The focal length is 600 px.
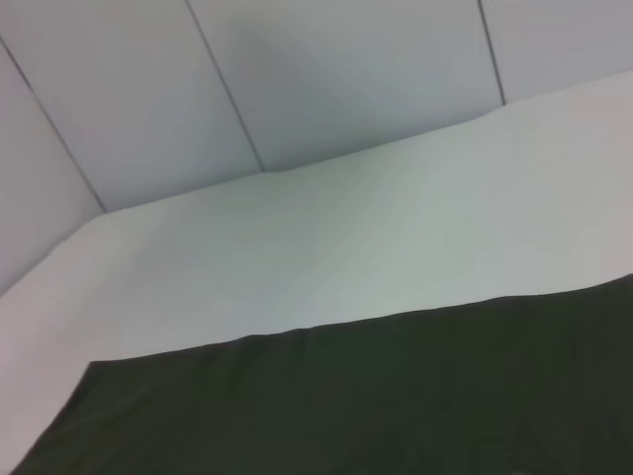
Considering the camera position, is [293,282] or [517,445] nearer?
[517,445]

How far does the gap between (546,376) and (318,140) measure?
618mm

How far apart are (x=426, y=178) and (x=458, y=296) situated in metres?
0.263

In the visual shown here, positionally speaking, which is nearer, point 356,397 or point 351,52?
point 356,397

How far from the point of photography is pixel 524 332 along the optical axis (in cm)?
42.5

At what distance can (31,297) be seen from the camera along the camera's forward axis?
2.991 ft

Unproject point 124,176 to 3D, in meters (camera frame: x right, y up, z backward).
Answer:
(-0.364, 0.117, -1.109)

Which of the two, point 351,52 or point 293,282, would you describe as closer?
point 293,282

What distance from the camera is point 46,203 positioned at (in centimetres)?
107.6

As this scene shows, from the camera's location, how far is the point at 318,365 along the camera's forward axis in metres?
0.483

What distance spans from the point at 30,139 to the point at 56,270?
0.252 meters

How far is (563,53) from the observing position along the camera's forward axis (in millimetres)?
778

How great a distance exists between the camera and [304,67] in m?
0.876

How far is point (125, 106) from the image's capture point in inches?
39.93

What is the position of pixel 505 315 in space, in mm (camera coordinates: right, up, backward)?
(137, -56, -448)

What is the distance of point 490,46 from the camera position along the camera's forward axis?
79.2cm

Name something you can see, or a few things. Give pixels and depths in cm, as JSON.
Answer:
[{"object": "shirt", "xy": [415, 397], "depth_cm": 40.9}]

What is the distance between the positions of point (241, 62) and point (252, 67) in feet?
0.059
